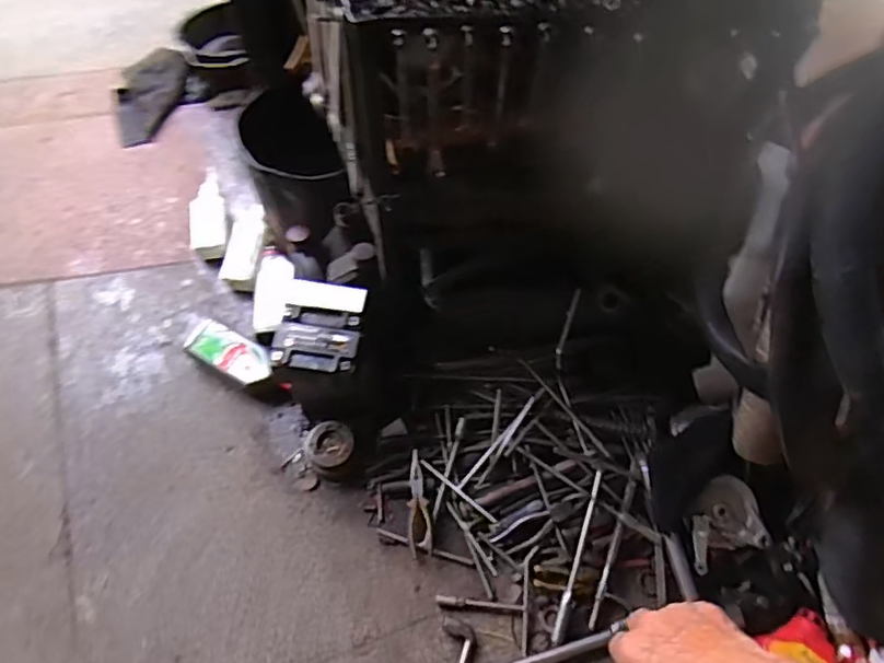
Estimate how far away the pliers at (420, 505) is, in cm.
118.0
